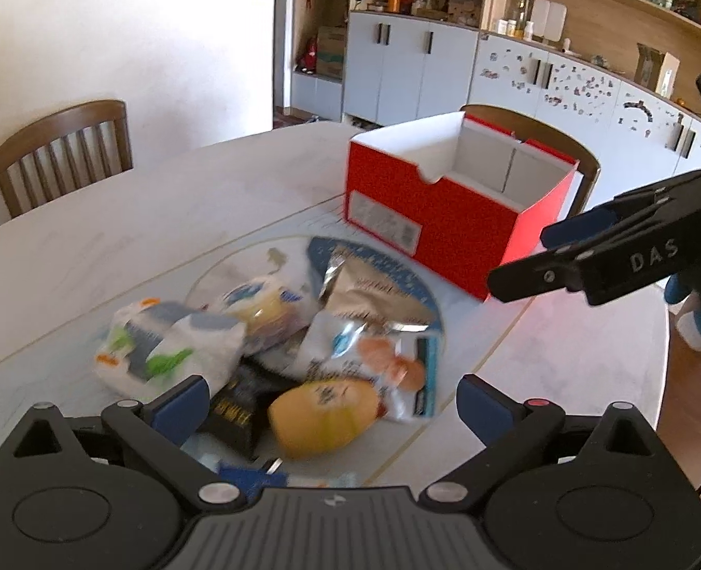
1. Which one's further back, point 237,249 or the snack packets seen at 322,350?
Point 237,249
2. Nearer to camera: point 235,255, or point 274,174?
Point 235,255
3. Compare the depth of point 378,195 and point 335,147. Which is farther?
Point 335,147
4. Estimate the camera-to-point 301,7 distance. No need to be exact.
253 cm
